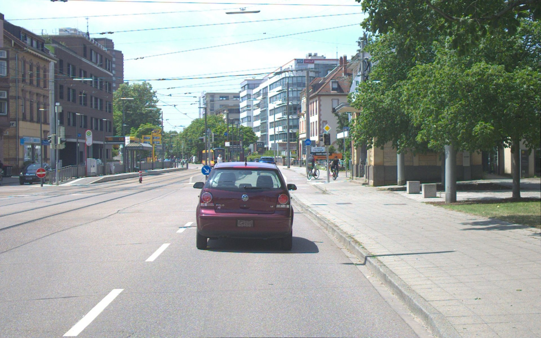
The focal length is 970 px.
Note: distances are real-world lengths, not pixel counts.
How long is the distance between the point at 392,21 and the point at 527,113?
10319 millimetres

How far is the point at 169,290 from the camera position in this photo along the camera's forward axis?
36.6 ft

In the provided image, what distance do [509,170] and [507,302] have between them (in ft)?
143

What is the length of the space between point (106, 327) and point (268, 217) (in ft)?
22.2

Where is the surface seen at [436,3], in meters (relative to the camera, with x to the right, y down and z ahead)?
(3.16, -3.03, 18.19)

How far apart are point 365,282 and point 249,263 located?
2.66 m

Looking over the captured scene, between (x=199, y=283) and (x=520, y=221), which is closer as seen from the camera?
(x=199, y=283)

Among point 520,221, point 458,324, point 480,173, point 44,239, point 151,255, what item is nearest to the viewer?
point 458,324

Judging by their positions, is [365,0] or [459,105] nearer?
[365,0]

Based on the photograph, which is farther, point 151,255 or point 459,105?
point 459,105

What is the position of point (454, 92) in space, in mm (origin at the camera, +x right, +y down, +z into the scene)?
(5686, -2223, 29523)

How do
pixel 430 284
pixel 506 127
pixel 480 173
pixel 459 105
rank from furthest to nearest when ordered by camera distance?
pixel 480 173 → pixel 459 105 → pixel 506 127 → pixel 430 284

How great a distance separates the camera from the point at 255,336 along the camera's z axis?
843 centimetres

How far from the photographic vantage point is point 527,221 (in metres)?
20.4

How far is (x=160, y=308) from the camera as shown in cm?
980

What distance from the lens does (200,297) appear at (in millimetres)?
10668

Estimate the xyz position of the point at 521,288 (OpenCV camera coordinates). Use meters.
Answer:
(2.73, 1.31, 10.42)

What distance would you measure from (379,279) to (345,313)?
289 centimetres

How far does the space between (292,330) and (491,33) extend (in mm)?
13742

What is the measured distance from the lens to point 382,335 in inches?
334

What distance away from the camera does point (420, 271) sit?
12365 mm

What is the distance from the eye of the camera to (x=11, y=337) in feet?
27.1

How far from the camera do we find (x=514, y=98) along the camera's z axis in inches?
1164
